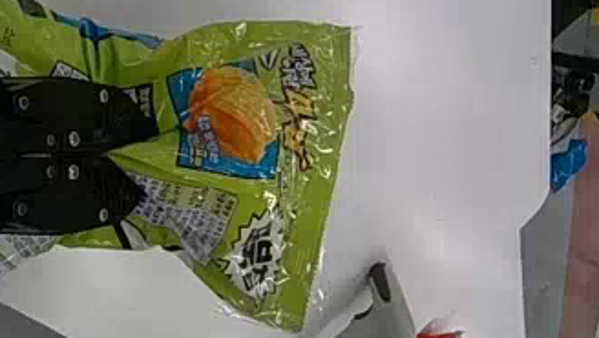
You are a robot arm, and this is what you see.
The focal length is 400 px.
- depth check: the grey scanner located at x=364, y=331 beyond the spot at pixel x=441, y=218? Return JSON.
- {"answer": false}
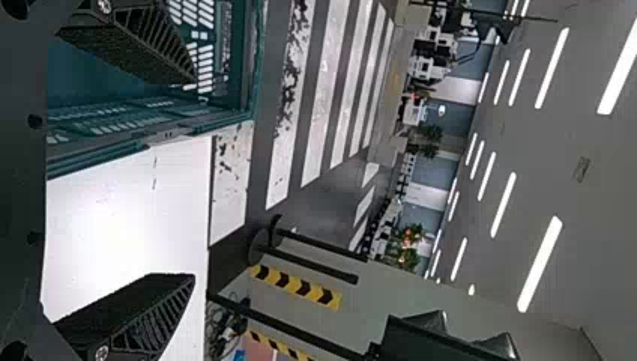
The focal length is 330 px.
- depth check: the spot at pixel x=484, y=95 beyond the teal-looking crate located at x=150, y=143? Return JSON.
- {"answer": true}
